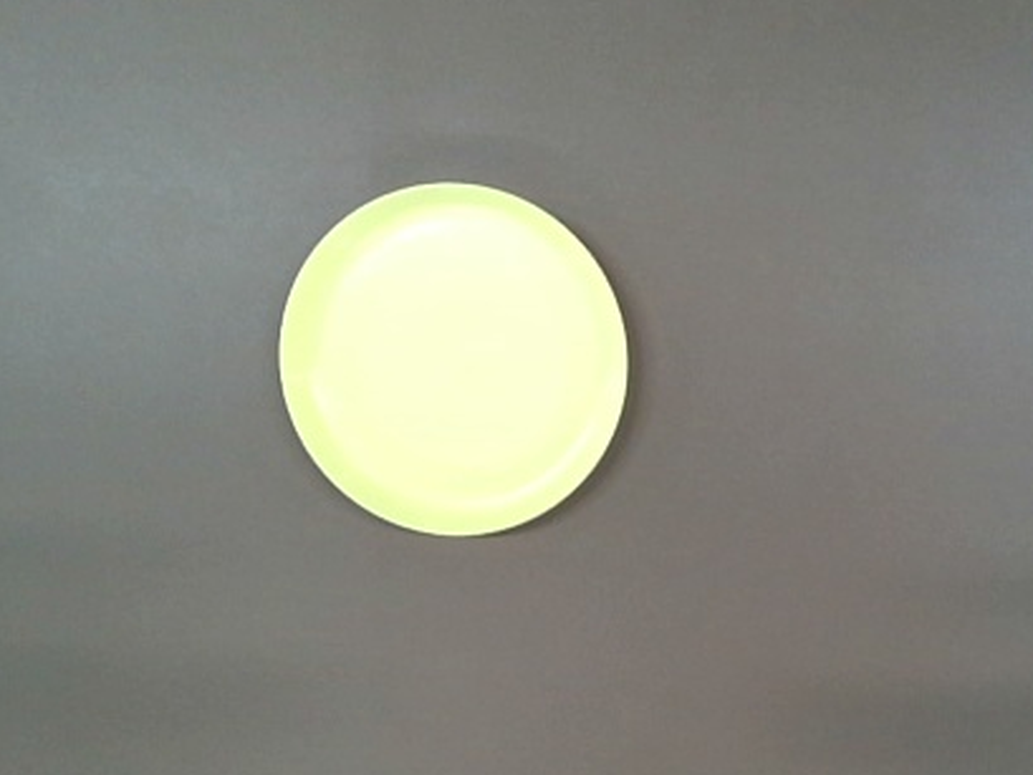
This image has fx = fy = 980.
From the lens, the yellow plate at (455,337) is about 20.7 inches away.
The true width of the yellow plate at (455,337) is 7.3 inches.
